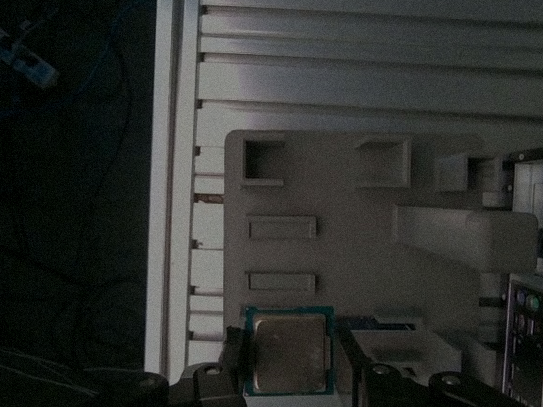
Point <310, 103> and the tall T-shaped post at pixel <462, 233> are 0.169 m apart.
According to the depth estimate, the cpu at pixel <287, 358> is 0.149 m from the camera.
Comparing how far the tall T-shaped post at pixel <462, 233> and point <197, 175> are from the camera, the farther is point <197, 175>.
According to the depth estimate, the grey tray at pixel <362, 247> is 0.314 m from the camera.
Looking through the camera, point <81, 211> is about 1.142 m away.
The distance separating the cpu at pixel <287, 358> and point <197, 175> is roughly 0.203 m.
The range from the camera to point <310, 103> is 0.317 m.
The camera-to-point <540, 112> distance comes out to 0.320 m.
